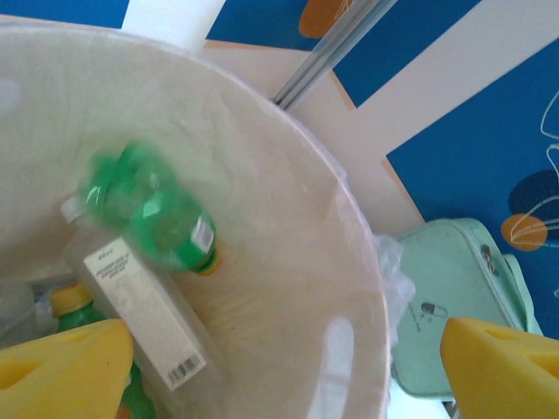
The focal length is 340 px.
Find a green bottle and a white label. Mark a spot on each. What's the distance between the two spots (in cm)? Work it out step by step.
Green bottle: at (74, 310), depth: about 27.6 cm
White label: at (142, 303), depth: about 27.4 cm
Difference across the image: about 5.7 cm
Depth difference = 27.6 - 27.4 = 0.2 cm
Distance = sqrt(difference across the image^2 + depth difference^2) = sqrt(5.7^2 + 0.2^2) = 5.7 cm
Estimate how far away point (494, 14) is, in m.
0.498
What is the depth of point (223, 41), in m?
0.521
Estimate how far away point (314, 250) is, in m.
0.258
